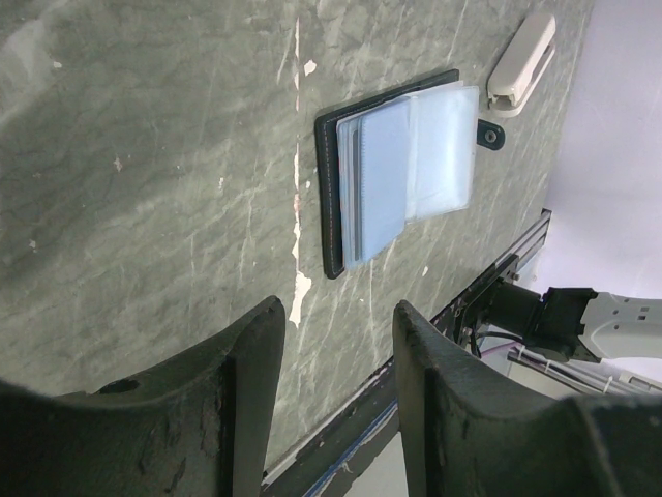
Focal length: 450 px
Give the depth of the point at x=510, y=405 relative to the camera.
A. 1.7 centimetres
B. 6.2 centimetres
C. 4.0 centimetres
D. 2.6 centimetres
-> B
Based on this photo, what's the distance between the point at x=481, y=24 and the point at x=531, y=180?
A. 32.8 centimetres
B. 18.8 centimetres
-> A
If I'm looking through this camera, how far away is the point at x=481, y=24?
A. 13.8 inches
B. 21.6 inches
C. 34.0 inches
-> A
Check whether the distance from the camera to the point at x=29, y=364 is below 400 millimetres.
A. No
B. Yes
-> B
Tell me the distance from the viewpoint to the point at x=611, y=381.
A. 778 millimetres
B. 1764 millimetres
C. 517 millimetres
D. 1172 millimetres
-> A
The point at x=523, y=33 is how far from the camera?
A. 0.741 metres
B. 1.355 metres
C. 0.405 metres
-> C
